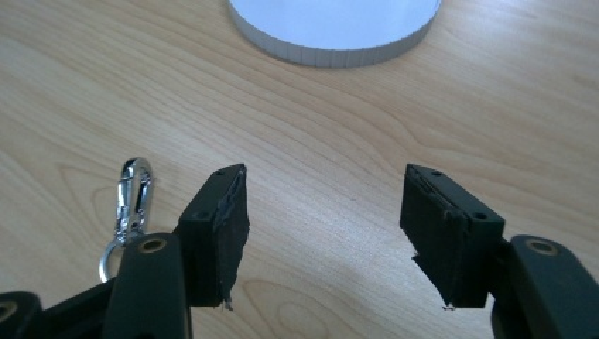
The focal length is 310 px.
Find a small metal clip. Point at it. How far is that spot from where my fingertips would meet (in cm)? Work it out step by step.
Where the fingertips would meet: pixel (323, 187), depth ≈ 11.2 cm
Small metal clip: pixel (132, 213), depth ≈ 15.2 cm
Forward = object depth − fingertip depth = 15.2 − 11.2 = 4.0 cm
Right of the fingertips ≈ -9.2 cm
Down from the fingertips ≈ 1.6 cm
Straight-line distance = √(forward² + right² + down²) = √(4.0² + (-9.2)² + 1.6²) = 10.2 cm
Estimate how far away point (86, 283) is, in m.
0.148
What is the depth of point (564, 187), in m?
0.174
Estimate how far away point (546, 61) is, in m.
0.218
